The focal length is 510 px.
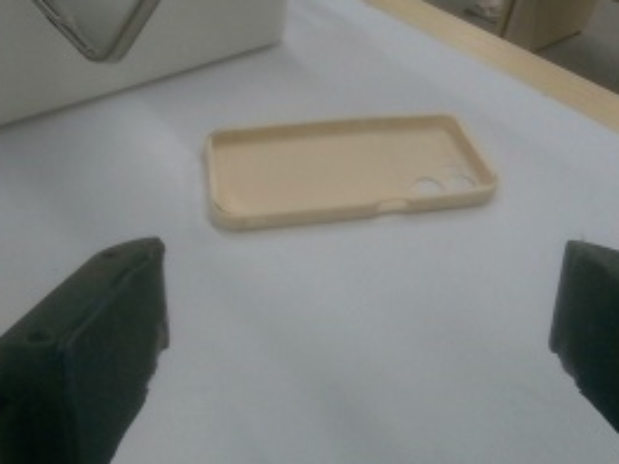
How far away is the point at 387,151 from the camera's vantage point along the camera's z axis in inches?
12.84

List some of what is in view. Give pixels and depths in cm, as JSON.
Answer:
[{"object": "beige phone case", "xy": [351, 168], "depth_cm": 31.4}]

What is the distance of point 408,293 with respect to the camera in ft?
0.82

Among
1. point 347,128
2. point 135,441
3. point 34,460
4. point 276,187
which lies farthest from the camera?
point 347,128

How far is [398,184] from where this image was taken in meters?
0.30

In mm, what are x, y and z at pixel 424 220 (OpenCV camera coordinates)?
(65, -7, 286)

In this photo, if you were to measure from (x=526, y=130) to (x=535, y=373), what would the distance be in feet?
0.62

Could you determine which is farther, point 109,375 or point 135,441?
point 135,441

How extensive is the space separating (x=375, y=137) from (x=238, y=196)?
0.10 metres

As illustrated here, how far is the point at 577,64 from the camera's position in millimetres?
1904

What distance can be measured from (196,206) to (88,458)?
0.23 meters

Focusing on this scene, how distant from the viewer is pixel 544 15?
6.047 feet

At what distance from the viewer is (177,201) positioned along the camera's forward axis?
0.945 ft

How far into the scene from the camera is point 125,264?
0.09 metres

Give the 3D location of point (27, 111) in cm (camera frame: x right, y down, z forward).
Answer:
(-17.7, -7.5, 32.1)

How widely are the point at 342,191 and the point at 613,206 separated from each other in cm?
16.1

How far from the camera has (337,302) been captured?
0.25 meters

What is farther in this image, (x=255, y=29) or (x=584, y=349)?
(x=255, y=29)
